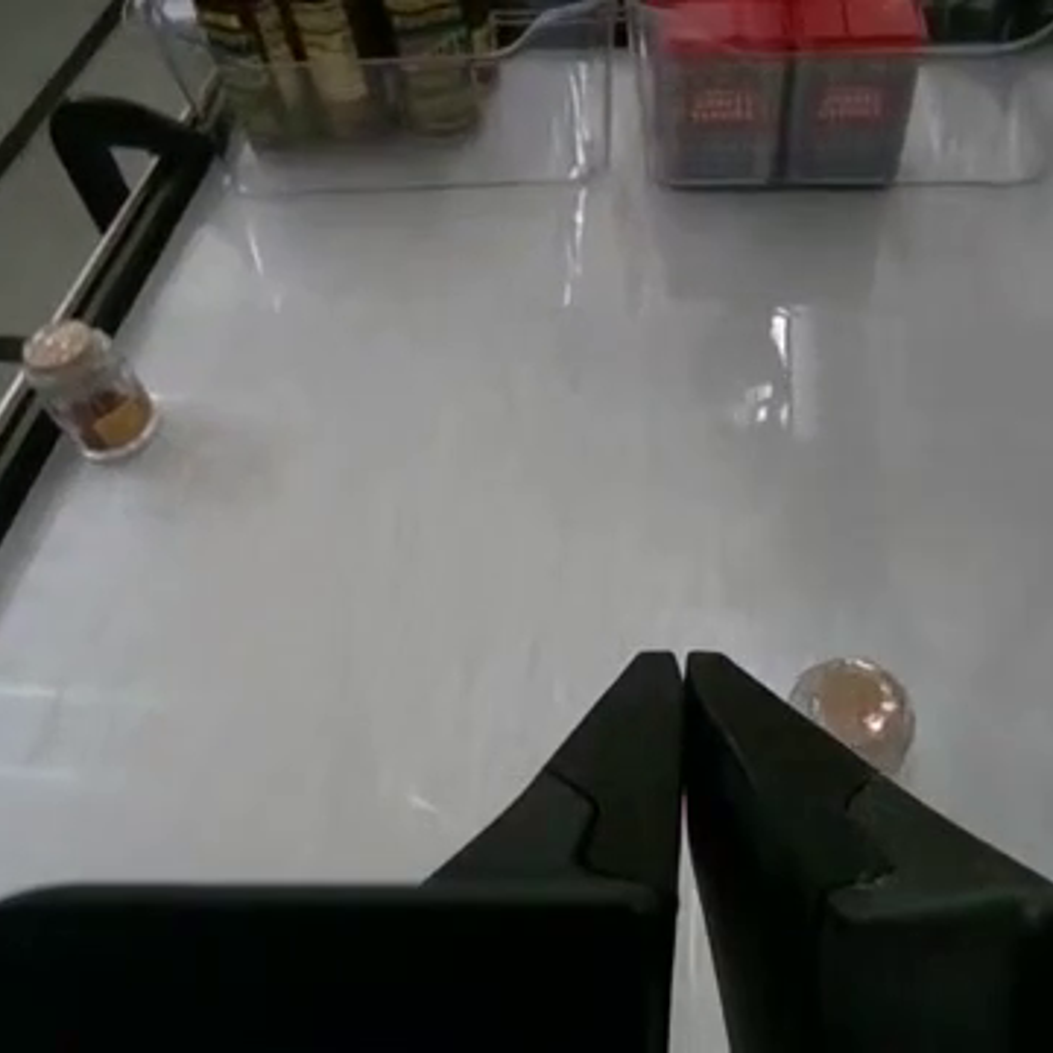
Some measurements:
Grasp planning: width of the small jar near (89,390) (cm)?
4.1
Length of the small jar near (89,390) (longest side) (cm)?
6.4
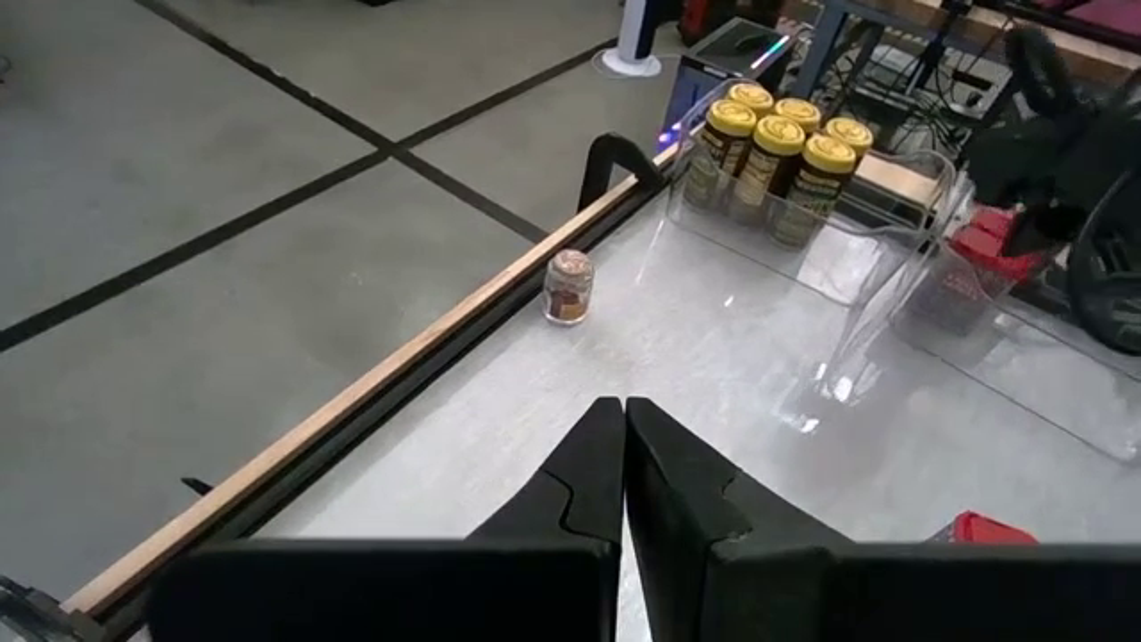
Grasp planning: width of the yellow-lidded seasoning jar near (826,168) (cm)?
4.7
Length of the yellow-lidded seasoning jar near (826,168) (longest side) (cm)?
11.3
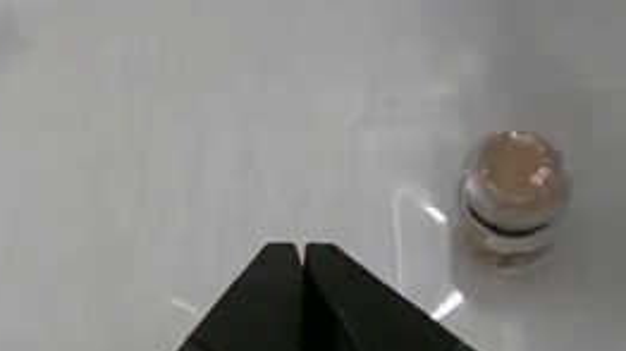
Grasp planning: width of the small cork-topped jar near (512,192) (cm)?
3.6
